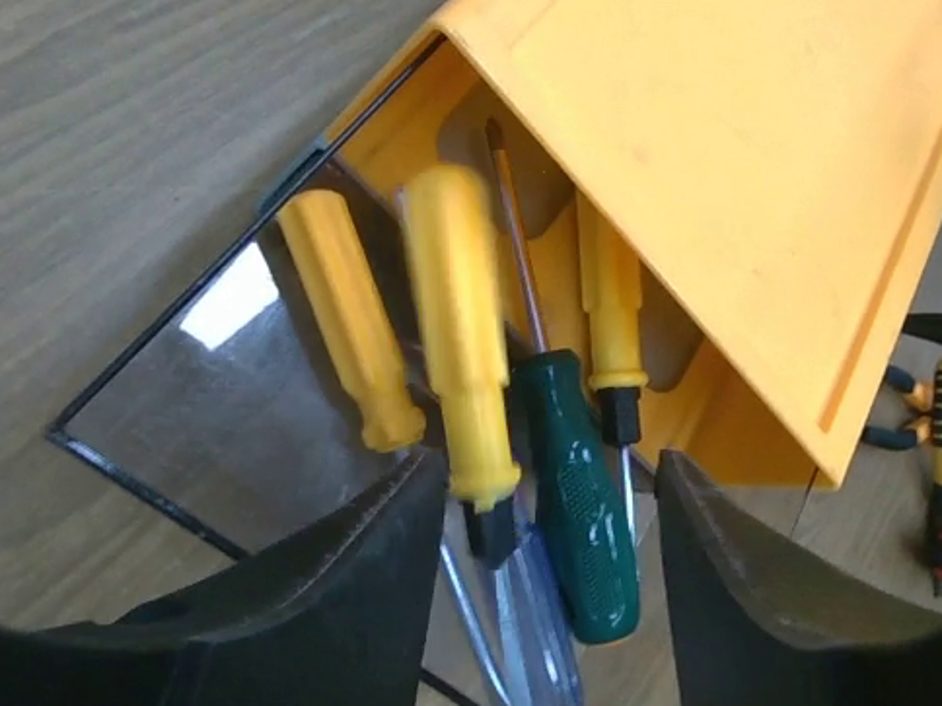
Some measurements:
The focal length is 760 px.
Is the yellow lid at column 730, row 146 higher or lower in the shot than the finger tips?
Higher.
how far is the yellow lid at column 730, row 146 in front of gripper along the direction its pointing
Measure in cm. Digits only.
10
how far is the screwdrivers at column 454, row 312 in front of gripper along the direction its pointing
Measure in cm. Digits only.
5
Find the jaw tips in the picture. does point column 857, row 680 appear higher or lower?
Lower.
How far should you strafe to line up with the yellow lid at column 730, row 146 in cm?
5 to the right
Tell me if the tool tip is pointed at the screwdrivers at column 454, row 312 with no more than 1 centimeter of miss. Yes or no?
No.
